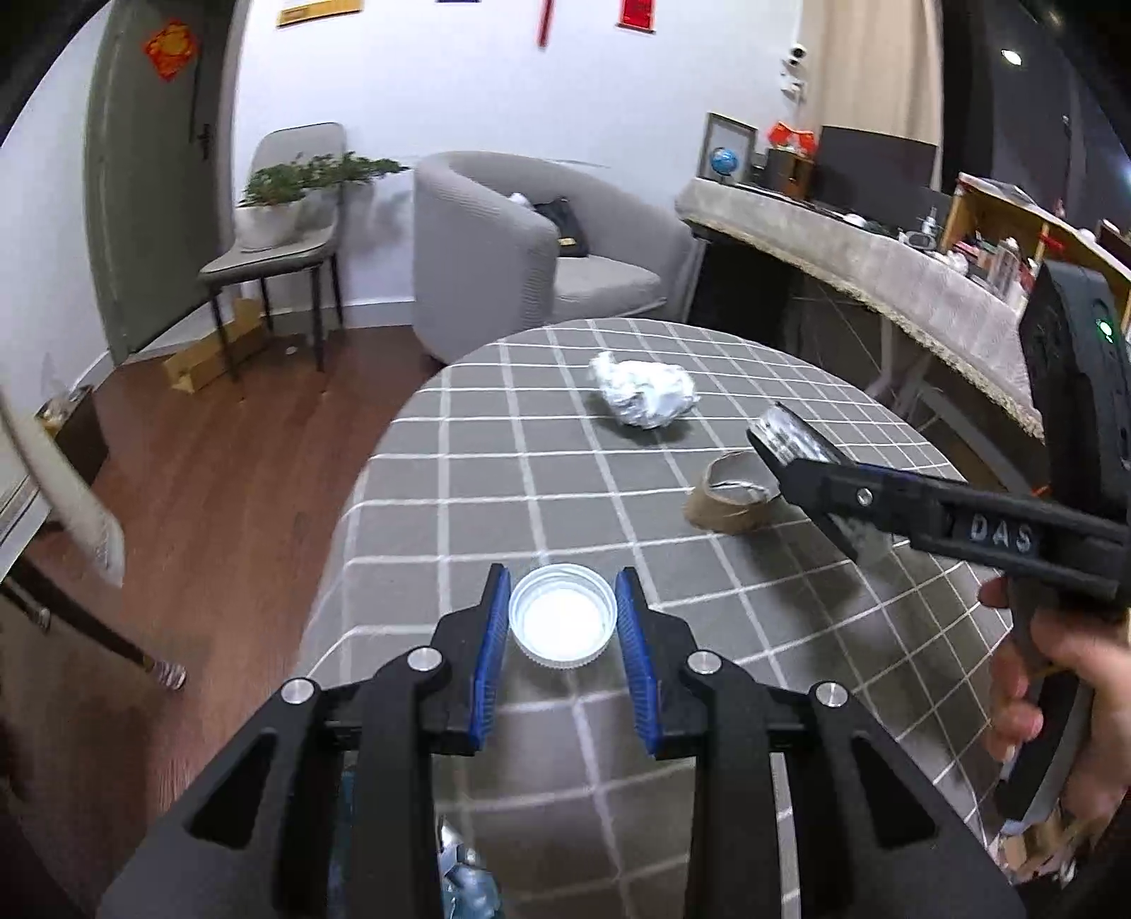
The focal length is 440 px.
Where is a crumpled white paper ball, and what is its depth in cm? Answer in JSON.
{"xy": [642, 389], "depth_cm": 22.8}
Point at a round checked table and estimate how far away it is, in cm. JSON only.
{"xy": [494, 459], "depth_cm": 21.7}
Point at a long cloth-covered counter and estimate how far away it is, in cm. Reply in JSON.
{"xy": [884, 269], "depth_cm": 70.3}
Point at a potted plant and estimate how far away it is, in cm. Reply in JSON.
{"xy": [282, 234], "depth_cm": 93.3}
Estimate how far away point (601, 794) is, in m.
0.105
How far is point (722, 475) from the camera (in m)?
0.217
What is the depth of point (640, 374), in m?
0.234
